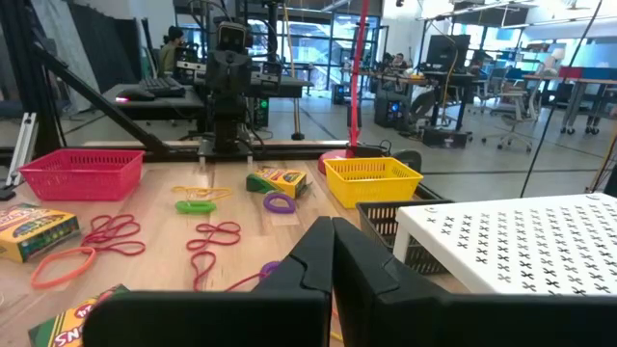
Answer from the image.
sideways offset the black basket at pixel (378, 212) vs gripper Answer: Right by 9.2 cm
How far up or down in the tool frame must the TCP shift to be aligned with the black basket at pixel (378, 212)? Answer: Down by 15.0 cm
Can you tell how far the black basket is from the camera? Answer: 44.6 cm
